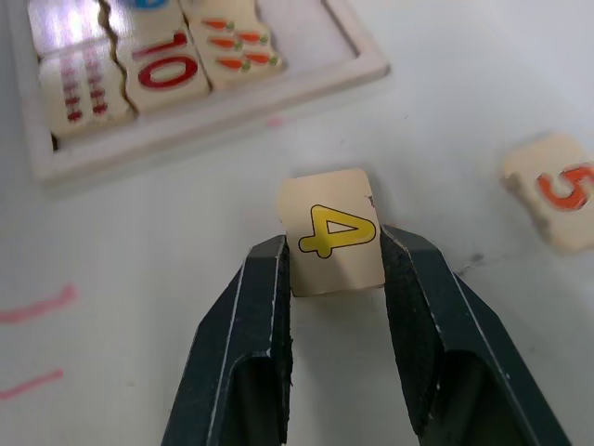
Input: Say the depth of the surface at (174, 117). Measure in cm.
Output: 12.6 cm
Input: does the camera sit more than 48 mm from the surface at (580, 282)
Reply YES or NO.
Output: YES
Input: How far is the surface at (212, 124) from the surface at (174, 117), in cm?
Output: 1.4 cm
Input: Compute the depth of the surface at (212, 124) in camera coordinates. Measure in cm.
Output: 12.6 cm
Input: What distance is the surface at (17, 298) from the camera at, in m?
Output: 0.104 m
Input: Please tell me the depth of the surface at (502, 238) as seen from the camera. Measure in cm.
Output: 10.9 cm
